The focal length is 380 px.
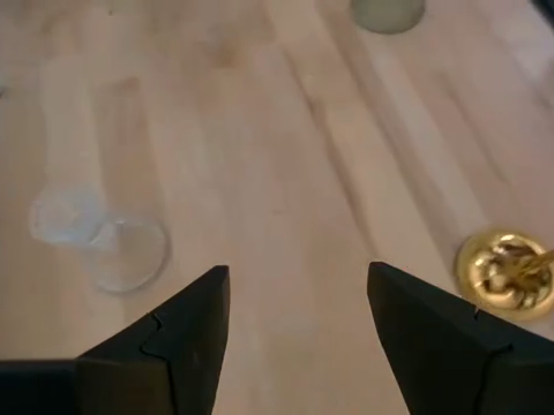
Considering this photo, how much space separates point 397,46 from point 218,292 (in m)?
0.33

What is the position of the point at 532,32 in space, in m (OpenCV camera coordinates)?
(0.229, -0.157, 0.344)

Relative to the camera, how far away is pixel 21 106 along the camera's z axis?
346 mm

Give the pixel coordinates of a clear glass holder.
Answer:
(103,236)

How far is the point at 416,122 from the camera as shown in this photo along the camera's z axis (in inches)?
12.41

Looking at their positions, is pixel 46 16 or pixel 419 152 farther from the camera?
pixel 46 16

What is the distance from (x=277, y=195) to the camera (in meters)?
0.30

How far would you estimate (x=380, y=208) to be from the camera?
0.29 meters

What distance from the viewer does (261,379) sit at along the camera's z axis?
0.811 feet

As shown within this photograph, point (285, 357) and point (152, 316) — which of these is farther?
point (285, 357)

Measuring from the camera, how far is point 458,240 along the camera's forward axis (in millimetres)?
276

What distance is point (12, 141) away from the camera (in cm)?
33.2

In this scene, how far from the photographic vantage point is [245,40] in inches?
14.20

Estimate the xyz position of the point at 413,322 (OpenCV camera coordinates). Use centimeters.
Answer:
(2.9, 2.5, 8.1)

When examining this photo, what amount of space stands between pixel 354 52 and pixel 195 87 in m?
0.15

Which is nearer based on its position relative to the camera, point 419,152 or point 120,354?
point 120,354

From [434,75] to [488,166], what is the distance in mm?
95
